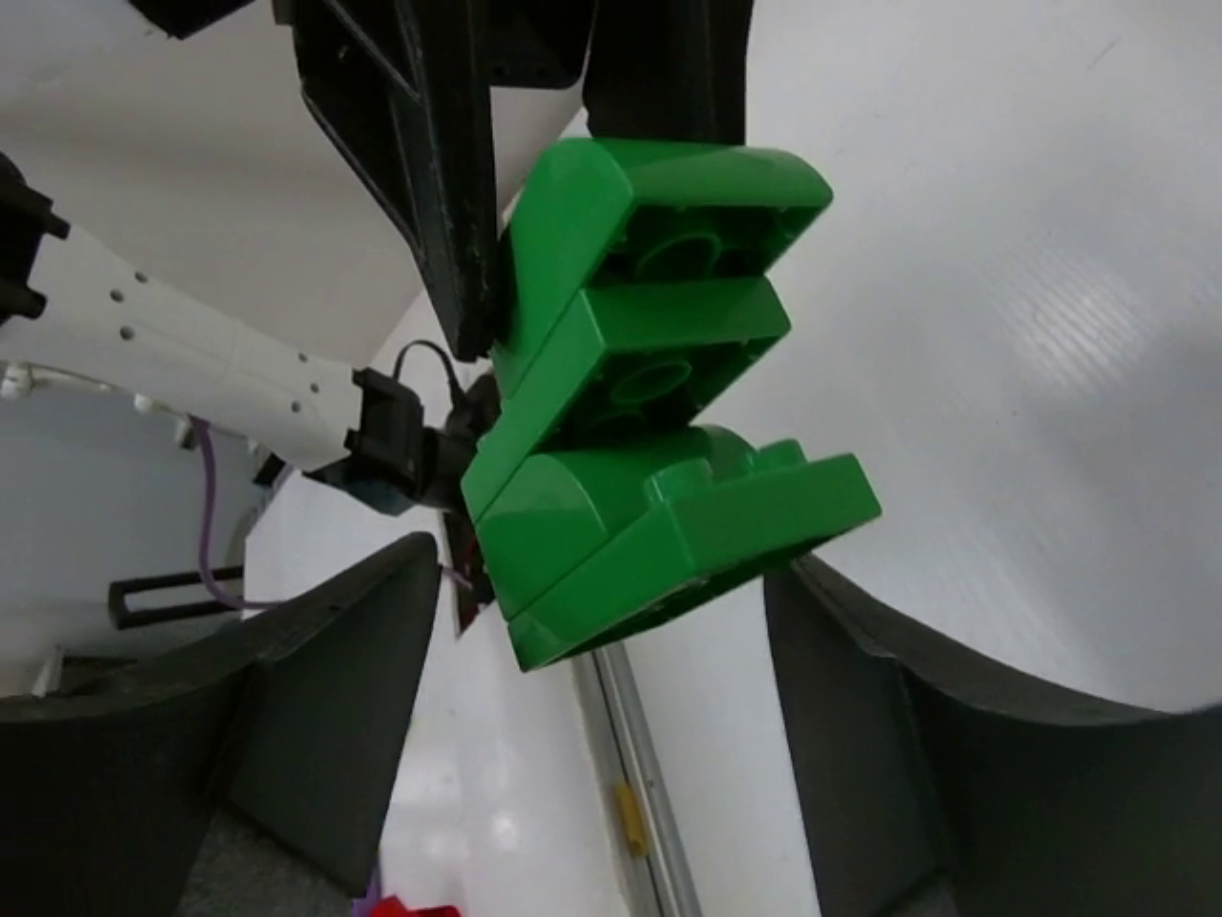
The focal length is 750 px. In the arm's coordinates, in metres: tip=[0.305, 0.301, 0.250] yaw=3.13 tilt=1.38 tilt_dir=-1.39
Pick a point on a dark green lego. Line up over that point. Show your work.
Dark green lego: pixel (621, 514)
Spot straight below the gripper: (1022, 671)
Error right in the image: about 0.039 m (as if seen from straight overhead; perspective puts the point's pixel left of the landing spot)
Error up in the image: about -0.011 m (as if seen from straight overhead; perspective puts the point's pixel above the landing spot)
Image right, in the arm's axes = (cos(yaw), sin(yaw)) = (cos(3.13), sin(3.13)) = (-1.000, 0.012)
Image up, in the arm's axes = (-sin(yaw), cos(yaw)) = (-0.012, -1.000)
Move = error right * image right + error up * image up = 0.039 * (-1.000, 0.012) + (-0.011) * (-0.012, -1.000) = (-0.039, 0.011) m
New position = tip + move = (0.305, 0.301) + (-0.039, 0.011) = (0.266, 0.312) m
Distance to move = sqrt((-0.039)^2 + 0.011^2) = 0.041 m
Lined up before the move (within 0.02 m)? 0.041 >= 0.02, so no
